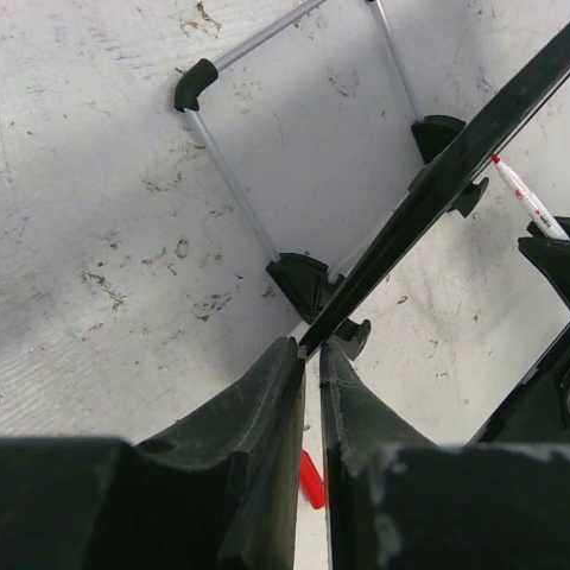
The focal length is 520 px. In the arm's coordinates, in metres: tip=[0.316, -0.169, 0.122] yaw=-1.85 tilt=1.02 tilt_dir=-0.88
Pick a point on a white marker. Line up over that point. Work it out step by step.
White marker: at (530, 201)
Spot straight below the gripper: (147, 307)
Gap right in the picture: about 0.207 m
Gap up in the picture: about 0.055 m
Picture right, in the arm's axes = (cos(yaw), sin(yaw)) = (cos(-1.85), sin(-1.85)) = (-0.276, -0.961)
Picture up, in the arm's axes = (-sin(yaw), cos(yaw)) = (0.961, -0.276)
Move = gap right * picture right + gap up * picture up = 0.207 * (-0.276, -0.961) + 0.055 * (0.961, -0.276) = (-0.004, -0.214) m
New position = tip + move = (0.316, -0.169) + (-0.004, -0.214) = (0.312, -0.383) m
Length of the move = sqrt((-0.004)^2 + (-0.214)^2) = 0.214 m
Lined up already (within 0.02 m)? 0.214 >= 0.02, so no
